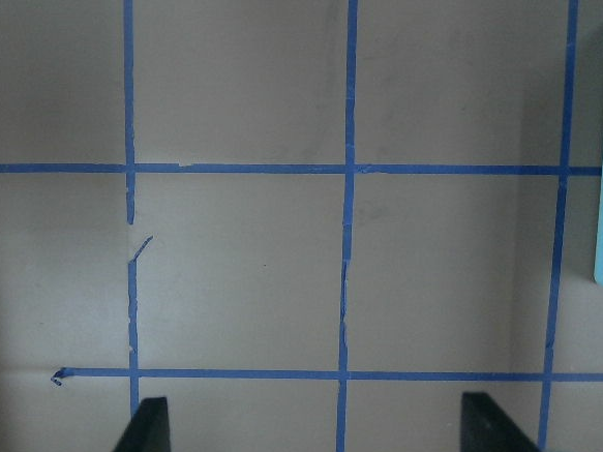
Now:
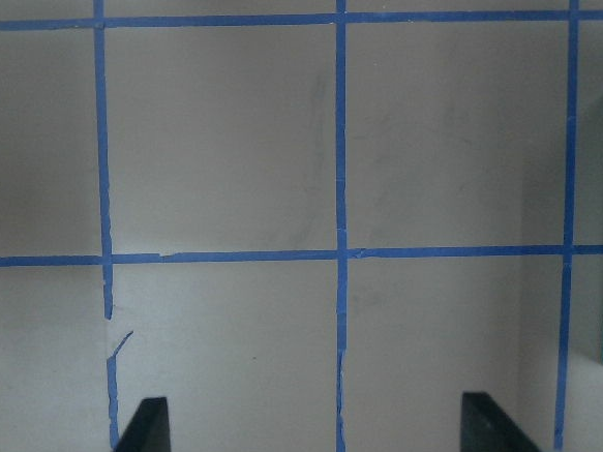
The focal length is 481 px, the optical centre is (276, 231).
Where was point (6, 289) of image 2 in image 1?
[37, 193]
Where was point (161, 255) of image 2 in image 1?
[181, 166]
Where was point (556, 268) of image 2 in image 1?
[552, 188]
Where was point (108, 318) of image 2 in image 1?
[130, 223]
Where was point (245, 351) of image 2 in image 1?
[256, 258]
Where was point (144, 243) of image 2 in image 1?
[165, 154]
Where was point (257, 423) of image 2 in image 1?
[265, 327]
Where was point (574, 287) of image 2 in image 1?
[568, 206]
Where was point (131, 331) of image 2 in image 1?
[151, 236]
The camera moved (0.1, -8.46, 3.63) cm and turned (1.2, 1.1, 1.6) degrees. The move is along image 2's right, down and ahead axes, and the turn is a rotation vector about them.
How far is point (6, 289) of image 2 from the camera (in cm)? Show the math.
In image 1: (37, 193)
Lens distortion: small
With the camera's turn undone = (37, 193) rotated by (-1.2, -1.1, -1.6) degrees = (25, 210)
Shift in y = 210 - 289 = -79 px
Pixels from centre = 210 - 231 = -21 px
Depth = (focal length · move down - pixels from centre · move ahead) / shift = (481 · (-8.46) - (-21) · 3.63) / (-79) = (-4069.26 - (-76.23)) / (-79) = -3993.03 / (-79) = 50.5 cm
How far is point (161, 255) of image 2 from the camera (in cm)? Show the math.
In image 1: (181, 166)
Lens distortion: small
With the camera's turn undone = (181, 166) rotated by (-1.2, -1.1, -1.6) degrees = (170, 179)
Shift in y = 179 - 255 = -76 px
Pixels from centre = 179 - 231 = -52 px
Depth = (focal length · move down - pixels from centre · move ahead) / shift = (481 · (-8.46) - (-52) · 3.63) / (-76) = (-4069.26 - (-188.76)) / (-76) = -3880.5 / (-76) = 51.1 cm
